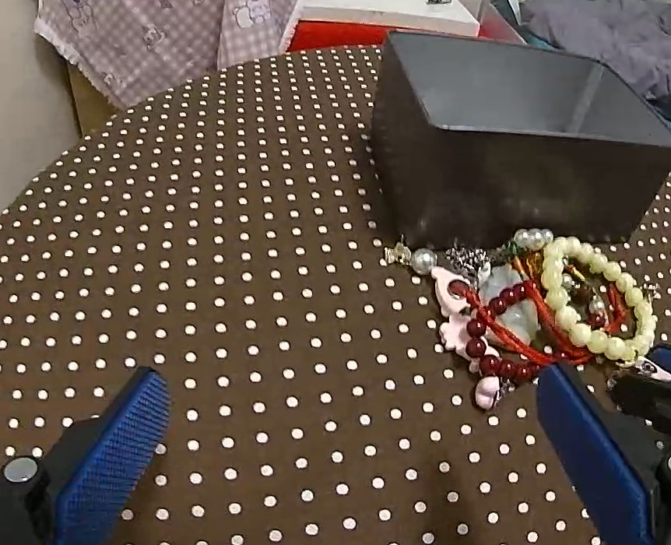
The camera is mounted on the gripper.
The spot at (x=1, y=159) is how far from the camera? approx. 73.7 centimetres
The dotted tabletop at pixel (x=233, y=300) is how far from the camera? approx. 18.9 centimetres
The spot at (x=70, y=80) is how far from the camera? approx. 93.8 centimetres
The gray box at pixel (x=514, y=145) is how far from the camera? approx. 17.4 centimetres
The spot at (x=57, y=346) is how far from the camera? approx. 16.4 centimetres
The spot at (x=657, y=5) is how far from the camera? approx. 114.9 centimetres
